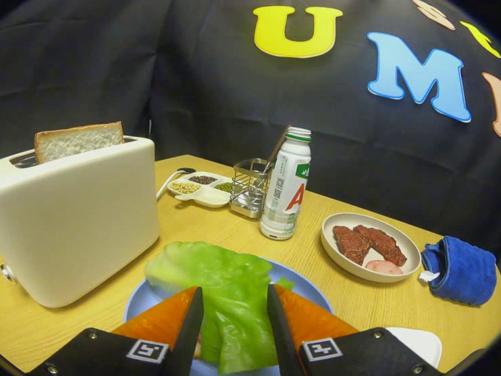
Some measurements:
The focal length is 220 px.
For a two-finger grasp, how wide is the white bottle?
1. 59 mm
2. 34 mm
1

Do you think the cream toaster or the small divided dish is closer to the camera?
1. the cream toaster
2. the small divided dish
1

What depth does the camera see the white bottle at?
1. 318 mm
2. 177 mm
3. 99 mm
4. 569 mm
1

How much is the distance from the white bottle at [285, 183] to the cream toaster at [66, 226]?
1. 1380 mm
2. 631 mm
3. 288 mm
3

